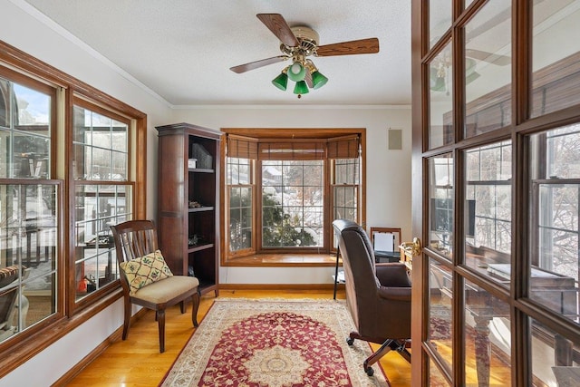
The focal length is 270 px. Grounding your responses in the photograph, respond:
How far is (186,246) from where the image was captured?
301 cm

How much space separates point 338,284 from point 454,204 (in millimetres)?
3005

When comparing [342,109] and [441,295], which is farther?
[342,109]

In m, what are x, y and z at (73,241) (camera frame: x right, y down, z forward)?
(-1.66, 0.37, 2.07)

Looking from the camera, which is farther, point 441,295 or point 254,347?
point 254,347

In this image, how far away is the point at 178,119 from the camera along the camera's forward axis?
3.62 metres

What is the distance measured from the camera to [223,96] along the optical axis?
3262mm

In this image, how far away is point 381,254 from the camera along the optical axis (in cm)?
325

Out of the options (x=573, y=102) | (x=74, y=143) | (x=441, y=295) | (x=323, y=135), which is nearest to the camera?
(x=573, y=102)

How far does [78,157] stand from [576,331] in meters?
2.90

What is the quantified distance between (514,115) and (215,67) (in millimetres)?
2489

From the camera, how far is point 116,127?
2732 millimetres

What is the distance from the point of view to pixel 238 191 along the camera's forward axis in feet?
12.6

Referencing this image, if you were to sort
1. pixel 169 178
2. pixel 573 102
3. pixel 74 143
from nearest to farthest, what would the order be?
pixel 573 102 < pixel 74 143 < pixel 169 178

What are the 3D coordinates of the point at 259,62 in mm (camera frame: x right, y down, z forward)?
(-222, -954, 1977)

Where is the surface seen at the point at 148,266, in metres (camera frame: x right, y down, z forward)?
(-1.32, 0.68, 2.52)

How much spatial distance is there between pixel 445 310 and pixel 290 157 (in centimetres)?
330

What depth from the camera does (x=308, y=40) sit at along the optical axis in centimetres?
185

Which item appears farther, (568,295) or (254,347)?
(254,347)

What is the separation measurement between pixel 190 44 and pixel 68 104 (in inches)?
39.8

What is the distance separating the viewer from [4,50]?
1.53 meters

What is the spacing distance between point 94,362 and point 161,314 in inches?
22.8

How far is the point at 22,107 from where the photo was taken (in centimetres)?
174
